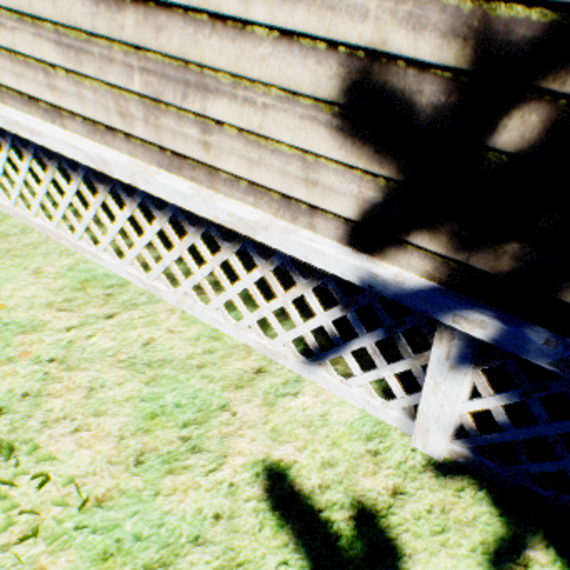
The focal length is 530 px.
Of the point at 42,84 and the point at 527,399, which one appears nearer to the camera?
the point at 527,399

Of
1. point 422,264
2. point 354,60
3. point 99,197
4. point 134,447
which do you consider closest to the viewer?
point 354,60

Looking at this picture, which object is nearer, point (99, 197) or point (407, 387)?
point (407, 387)

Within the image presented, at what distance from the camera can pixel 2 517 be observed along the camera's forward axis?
8.35 ft

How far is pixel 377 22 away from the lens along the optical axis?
212cm

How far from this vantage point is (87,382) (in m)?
3.43

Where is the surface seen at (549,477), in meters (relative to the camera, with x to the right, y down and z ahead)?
(1.49, 1.08, 2.71)

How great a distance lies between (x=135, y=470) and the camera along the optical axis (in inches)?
112

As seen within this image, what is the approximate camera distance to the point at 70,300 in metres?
4.18

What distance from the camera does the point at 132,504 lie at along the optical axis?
267 centimetres

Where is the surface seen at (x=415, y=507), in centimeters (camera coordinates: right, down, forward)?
(68, 117, 258)

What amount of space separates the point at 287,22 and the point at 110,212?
344 cm

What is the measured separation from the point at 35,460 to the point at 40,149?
2503 millimetres

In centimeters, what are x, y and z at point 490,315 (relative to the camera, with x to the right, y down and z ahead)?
(88, 14, 218)

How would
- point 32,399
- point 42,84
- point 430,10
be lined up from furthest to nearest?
point 42,84
point 32,399
point 430,10

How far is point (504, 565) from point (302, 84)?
240 cm

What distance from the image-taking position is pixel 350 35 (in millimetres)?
2215

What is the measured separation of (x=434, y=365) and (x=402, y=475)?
67 centimetres

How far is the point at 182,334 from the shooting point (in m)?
3.84

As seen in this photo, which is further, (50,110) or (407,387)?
(50,110)

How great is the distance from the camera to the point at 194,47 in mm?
2810

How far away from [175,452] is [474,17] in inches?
96.3

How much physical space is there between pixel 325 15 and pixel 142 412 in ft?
7.44
